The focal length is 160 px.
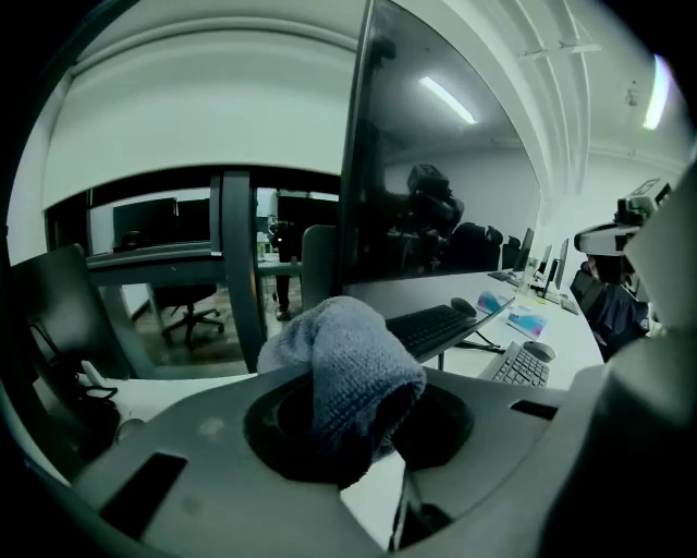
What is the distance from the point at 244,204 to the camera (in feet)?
1.288

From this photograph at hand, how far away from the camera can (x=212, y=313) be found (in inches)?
60.37

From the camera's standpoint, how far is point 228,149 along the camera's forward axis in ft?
1.002

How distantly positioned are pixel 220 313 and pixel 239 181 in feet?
6.034

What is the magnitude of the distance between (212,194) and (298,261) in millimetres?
718

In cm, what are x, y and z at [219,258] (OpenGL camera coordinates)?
(-40.0, 6.0, -42.7)

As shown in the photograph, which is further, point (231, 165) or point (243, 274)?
point (243, 274)

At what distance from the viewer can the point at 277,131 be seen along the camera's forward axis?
1.122 feet

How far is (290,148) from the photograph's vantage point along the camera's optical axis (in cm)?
37.5

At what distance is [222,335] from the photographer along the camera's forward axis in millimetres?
1280

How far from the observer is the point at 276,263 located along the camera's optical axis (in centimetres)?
103.5

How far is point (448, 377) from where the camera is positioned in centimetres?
6.4

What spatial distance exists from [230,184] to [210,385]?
477 millimetres

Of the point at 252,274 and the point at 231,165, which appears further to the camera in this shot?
the point at 252,274

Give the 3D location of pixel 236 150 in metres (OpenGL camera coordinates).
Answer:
(-0.296, 0.335, -0.317)
